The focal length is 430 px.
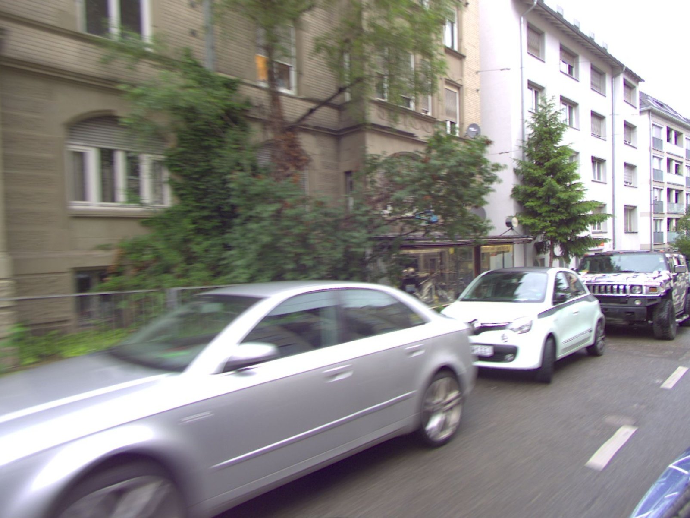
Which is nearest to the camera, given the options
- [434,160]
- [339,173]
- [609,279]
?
[434,160]

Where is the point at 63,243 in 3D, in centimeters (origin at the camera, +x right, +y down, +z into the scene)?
(-533, -29, 804)

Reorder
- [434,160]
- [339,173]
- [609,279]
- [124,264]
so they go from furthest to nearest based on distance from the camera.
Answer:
1. [339,173]
2. [609,279]
3. [124,264]
4. [434,160]

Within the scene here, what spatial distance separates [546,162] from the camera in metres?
20.2

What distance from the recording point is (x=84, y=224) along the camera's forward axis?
8421mm

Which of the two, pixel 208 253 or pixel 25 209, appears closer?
pixel 25 209

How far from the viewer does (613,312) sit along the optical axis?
9.46m

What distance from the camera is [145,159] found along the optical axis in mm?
9357

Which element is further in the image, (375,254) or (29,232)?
(375,254)

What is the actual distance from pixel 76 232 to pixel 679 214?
5168 centimetres

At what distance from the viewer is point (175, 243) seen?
8511 mm

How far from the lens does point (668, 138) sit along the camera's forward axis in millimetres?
40693

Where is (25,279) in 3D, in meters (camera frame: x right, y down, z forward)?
(-5.71, 0.35, 7.57)

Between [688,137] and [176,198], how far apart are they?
5331 centimetres

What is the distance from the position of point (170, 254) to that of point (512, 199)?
17247mm

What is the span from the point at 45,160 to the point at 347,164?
7.62 metres

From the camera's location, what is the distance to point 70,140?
8.29m

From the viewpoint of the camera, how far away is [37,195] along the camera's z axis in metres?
7.76

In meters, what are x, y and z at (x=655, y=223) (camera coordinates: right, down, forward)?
(27.71, -3.05, 38.60)

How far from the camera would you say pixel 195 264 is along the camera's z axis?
791 centimetres

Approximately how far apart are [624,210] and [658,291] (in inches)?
970

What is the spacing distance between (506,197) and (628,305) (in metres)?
12.6

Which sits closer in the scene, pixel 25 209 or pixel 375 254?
pixel 25 209
